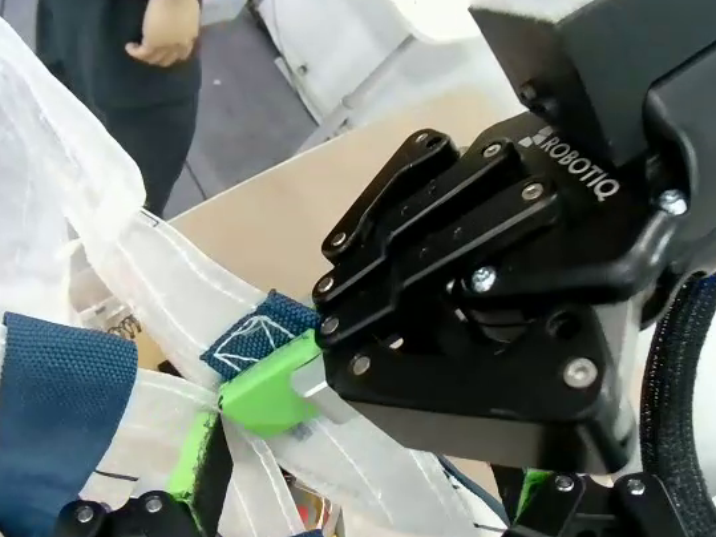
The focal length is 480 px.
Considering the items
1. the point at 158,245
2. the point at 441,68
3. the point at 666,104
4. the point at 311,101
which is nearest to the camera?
the point at 666,104

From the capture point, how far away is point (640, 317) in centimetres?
9.1

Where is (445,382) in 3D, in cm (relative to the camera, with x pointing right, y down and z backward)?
(1.7, 2.2, -9.0)

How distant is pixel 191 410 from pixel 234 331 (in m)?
0.03

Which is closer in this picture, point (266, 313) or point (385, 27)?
point (266, 313)

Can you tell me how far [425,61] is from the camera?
4.258 ft

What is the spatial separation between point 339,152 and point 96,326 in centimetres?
30.1

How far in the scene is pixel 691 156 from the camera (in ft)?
0.25

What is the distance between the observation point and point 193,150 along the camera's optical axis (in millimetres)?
1454

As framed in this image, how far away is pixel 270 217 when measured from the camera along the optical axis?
42.8 centimetres

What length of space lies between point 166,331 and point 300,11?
5.711 feet

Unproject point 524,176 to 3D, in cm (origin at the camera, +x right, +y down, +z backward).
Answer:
(4.3, -2.4, -11.8)

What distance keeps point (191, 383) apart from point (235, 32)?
6.242 ft

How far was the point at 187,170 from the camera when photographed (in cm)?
142.4

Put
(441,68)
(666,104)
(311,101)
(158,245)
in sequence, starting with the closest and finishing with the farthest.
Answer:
(666,104) → (158,245) → (441,68) → (311,101)

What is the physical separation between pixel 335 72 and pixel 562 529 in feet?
5.61

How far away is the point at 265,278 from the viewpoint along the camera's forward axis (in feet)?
1.33

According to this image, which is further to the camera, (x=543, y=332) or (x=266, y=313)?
(x=266, y=313)

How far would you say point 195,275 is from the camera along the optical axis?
0.399 ft

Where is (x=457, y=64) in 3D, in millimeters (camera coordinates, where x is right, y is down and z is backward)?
(274, -571, -1240)

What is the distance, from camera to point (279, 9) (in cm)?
164.0

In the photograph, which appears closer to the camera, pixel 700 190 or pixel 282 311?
pixel 700 190

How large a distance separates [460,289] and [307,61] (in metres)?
1.77
